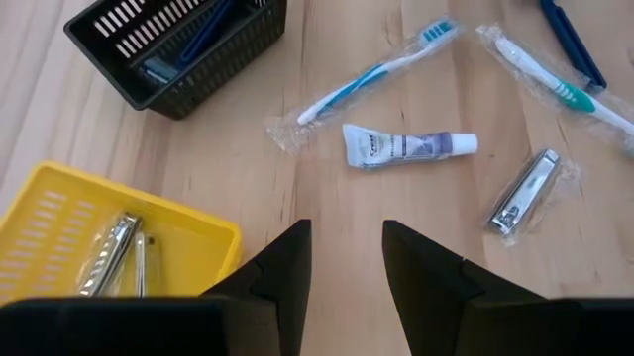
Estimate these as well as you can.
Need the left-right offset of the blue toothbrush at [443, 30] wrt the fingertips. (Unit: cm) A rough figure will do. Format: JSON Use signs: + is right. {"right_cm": 10}
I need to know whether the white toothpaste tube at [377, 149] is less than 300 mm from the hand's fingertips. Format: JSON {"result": true}
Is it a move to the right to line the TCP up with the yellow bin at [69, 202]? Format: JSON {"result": false}
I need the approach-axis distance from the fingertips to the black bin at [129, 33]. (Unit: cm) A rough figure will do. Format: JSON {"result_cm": 21}
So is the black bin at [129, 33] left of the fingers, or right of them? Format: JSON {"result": "left"}
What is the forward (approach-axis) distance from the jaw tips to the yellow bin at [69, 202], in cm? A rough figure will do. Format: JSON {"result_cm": 12}
